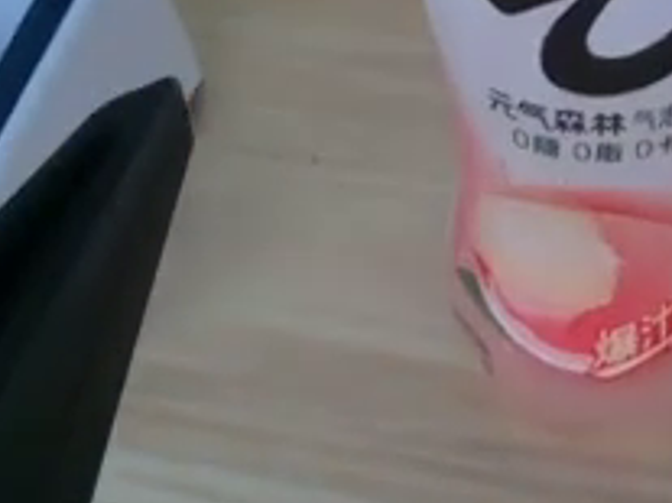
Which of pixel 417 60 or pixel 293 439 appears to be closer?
pixel 293 439

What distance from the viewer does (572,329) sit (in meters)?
0.189

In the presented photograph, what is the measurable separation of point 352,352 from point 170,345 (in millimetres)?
44

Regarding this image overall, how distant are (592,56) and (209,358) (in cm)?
15.3

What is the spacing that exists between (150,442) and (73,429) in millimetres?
162

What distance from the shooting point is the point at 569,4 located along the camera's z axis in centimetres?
12.4

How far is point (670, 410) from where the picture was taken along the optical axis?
0.230 meters

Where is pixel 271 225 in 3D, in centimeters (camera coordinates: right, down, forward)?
(-1.5, -0.7, 28.5)

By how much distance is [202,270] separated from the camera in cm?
28.0

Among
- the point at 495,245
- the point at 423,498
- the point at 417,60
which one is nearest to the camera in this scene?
the point at 495,245

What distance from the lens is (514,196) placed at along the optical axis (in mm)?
169

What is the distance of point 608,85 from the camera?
0.451 ft

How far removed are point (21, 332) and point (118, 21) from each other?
192 mm

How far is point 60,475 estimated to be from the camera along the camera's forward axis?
0.091 meters

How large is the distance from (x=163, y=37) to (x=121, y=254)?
0.648ft

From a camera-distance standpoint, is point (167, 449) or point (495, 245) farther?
point (167, 449)

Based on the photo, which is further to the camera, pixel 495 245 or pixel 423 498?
pixel 423 498

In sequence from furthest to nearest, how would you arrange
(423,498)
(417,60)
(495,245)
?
(417,60) → (423,498) → (495,245)

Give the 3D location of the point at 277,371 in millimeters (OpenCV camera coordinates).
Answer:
(-12, 27, 257)

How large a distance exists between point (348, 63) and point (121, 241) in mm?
227

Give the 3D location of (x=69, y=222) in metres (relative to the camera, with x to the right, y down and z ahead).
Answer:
(-0.022, -0.003, 0.098)

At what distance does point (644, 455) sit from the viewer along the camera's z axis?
8.86 inches

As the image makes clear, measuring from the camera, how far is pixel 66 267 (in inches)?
3.66
